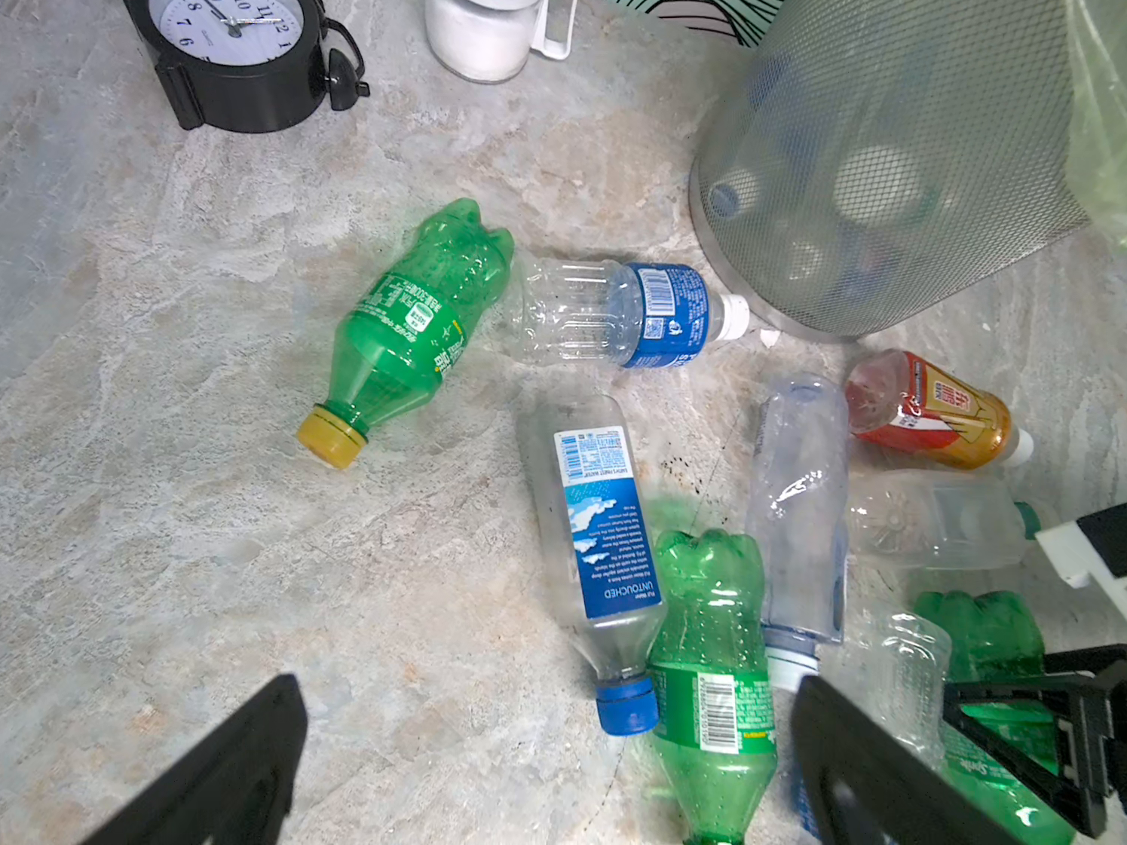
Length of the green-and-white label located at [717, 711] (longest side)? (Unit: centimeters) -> 5.5 centimeters.
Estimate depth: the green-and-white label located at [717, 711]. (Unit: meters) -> 0.244 meters.
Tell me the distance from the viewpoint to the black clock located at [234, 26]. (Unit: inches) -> 12.6 inches.
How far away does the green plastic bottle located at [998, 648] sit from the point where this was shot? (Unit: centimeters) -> 30.1 centimeters.
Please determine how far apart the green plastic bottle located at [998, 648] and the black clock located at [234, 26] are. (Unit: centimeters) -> 58.8 centimeters.
